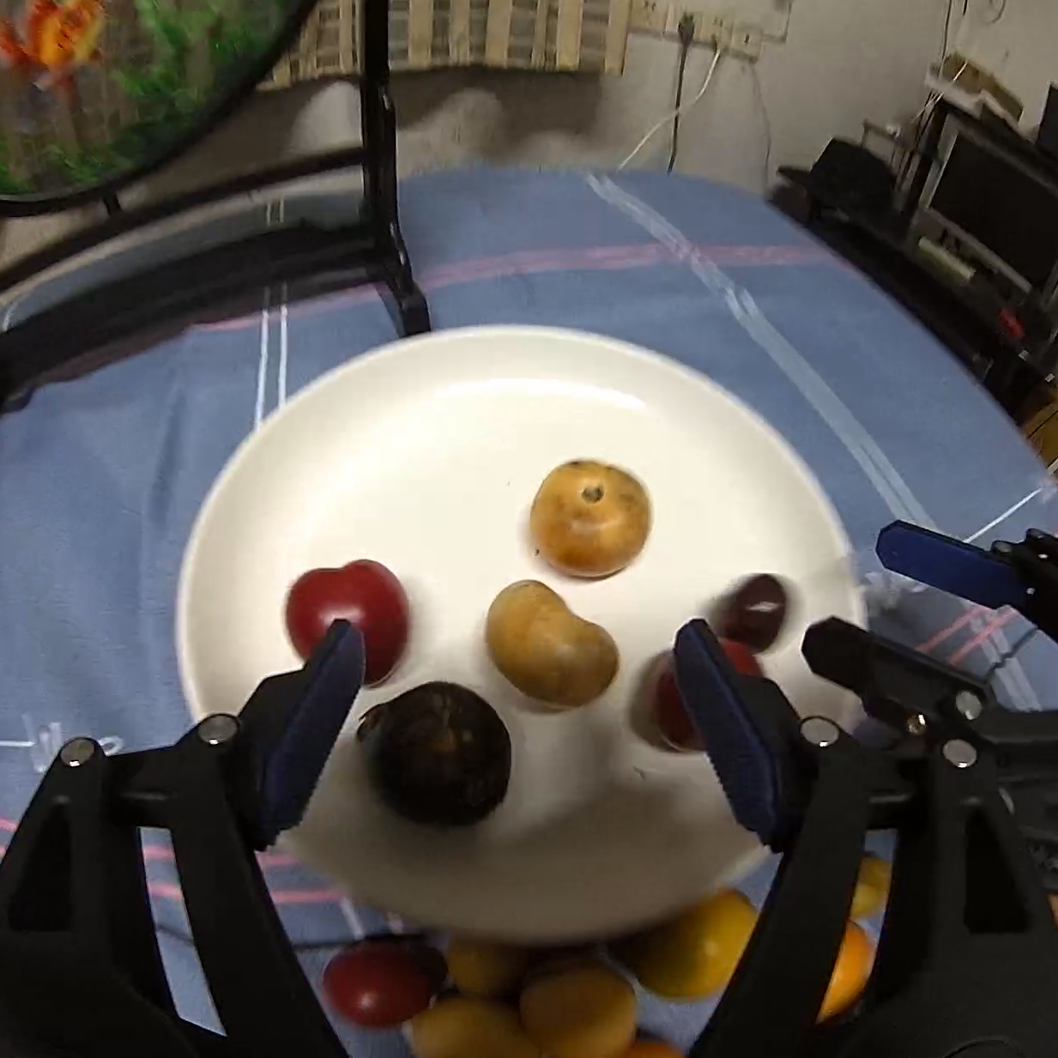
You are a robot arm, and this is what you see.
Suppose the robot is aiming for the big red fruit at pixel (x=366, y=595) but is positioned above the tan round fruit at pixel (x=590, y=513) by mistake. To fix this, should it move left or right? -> left
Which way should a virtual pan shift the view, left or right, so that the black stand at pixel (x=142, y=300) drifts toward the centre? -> left
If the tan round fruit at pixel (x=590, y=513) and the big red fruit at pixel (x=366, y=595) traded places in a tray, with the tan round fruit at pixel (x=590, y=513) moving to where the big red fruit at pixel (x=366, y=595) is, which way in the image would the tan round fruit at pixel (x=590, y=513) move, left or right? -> left
